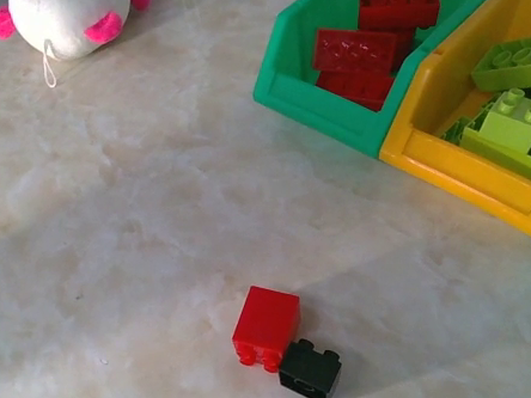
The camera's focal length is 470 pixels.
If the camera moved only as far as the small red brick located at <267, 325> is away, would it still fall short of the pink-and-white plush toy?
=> yes
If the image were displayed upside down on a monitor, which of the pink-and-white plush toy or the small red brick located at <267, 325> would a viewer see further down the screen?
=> the pink-and-white plush toy
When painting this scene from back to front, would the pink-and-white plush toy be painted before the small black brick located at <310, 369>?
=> yes
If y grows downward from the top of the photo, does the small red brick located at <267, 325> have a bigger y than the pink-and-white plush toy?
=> yes
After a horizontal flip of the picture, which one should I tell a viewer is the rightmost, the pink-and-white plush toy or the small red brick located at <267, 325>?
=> the pink-and-white plush toy
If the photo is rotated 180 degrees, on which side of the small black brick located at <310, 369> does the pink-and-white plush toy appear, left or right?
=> right
